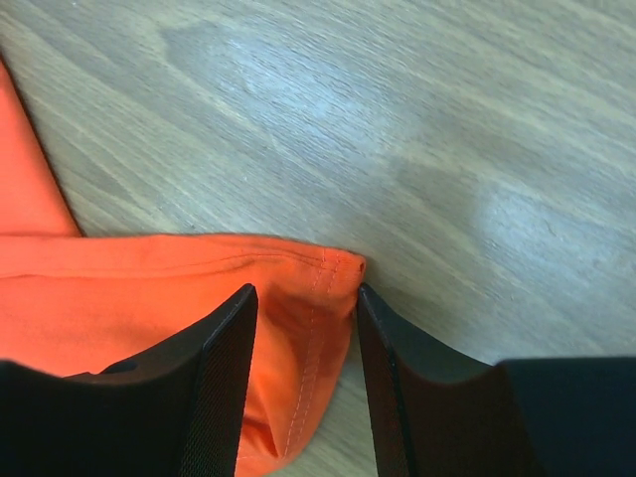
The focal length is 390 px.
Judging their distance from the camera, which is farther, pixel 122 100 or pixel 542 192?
pixel 122 100

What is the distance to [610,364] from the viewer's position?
0.034m

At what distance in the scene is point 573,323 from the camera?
0.434 ft

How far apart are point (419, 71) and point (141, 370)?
0.122 metres

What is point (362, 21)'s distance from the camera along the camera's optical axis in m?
0.135

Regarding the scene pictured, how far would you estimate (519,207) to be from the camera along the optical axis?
131 mm

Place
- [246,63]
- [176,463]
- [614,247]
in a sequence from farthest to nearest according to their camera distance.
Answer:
[246,63] → [614,247] → [176,463]

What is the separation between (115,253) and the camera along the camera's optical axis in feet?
0.568

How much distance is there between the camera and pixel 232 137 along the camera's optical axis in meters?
0.157

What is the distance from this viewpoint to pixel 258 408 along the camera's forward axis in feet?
0.546

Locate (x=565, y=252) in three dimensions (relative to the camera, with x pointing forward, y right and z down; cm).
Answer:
(12.9, 8.2, 0.4)

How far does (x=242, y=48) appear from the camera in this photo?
0.489 ft

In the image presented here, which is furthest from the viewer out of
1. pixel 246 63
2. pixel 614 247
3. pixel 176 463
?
pixel 246 63

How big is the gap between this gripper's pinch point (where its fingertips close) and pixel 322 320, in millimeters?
15

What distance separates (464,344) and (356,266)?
49 mm

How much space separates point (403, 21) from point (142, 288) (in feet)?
0.494

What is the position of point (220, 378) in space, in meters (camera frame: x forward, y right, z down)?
(0.094, -0.024, 0.033)

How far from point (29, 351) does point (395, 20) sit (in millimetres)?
216

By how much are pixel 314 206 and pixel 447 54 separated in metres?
0.070

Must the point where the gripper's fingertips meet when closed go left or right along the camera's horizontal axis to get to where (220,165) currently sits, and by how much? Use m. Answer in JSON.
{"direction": "left", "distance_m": 0.035}

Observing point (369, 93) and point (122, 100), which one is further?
point (122, 100)

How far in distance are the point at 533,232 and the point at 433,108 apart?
0.054 metres

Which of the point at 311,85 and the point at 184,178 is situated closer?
the point at 311,85

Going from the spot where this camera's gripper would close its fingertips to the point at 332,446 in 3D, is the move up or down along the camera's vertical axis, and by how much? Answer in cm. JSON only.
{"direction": "down", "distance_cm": 7.0}

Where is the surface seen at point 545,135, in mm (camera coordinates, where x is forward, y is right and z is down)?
(125, 73, -34)

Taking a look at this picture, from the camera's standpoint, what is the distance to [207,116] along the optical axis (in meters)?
0.158

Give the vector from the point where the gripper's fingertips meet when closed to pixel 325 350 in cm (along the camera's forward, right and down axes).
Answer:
(0.7, 0.8, 2.4)
